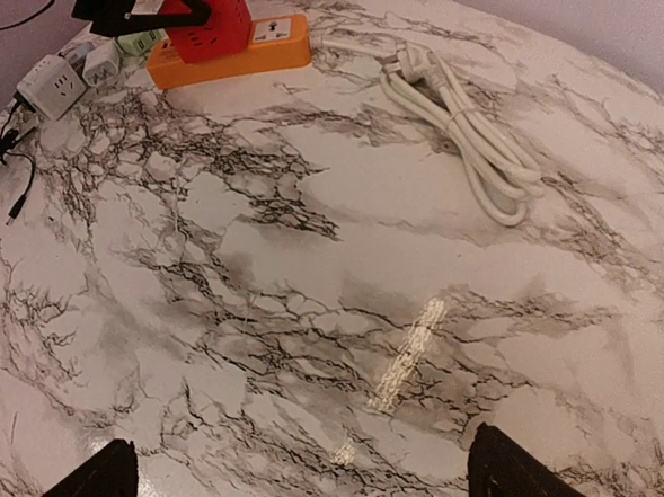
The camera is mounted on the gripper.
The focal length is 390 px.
Q1. If I wanted my jaws lined up with the orange power strip, how far would I slide sideways? (in millimetres) Tell me briefly.
A1. Approximately 13 millimetres left.

Q2. Would the orange power strip remain out ahead of the end effector after it moves 400 millimetres forward? Reply YES or NO.
A2. NO.

